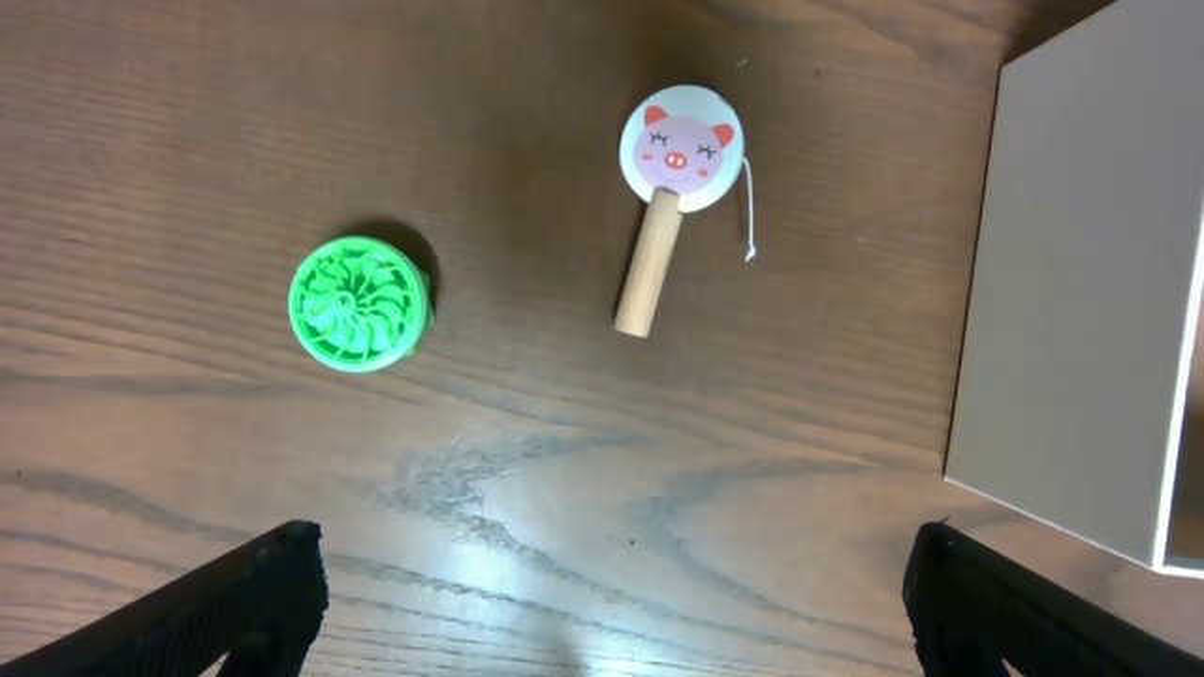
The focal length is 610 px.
- Need depth of the green toy from the camera. (in inches) Roughly is fine.
- 9 inches.
- Determine the physical width of the white face disc. (in inches) Roughly is fine.
- 2 inches.
- i wonder if the green toy is wider than 1.5 inches
- Yes.
- Please report the distance between the lens and the white face disc. (in inches) Roughly is fine.
- 10 inches.
- How far away from the viewer does the wooden handle sit? (in inches) Roughly is fine.
- 10 inches.
